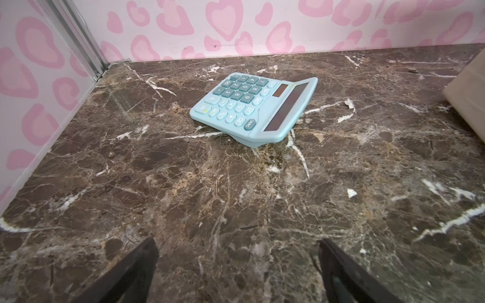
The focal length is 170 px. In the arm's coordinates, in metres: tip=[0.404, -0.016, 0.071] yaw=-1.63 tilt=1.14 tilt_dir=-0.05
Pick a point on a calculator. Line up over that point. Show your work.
Calculator: at (253, 107)
Spot straight below the gripper: (238, 263)
Error right in the image: about 0.020 m
Error up in the image: about 0.155 m
Image right, in the arm's axes = (cos(yaw), sin(yaw)) = (cos(-1.63), sin(-1.63)) = (-0.059, -0.998)
Image up, in the arm's axes = (-sin(yaw), cos(yaw)) = (0.998, -0.059)
Move = error right * image right + error up * image up = 0.020 * (-0.059, -0.998) + 0.155 * (0.998, -0.059) = (0.154, -0.029) m
Goal = tip + move = (0.404, -0.016) + (0.154, -0.029) = (0.558, -0.045) m
Distance to move = sqrt(0.154^2 + (-0.029)^2) = 0.157 m
Lined up to begin with (within 0.02 m)? 0.157 >= 0.02, so no
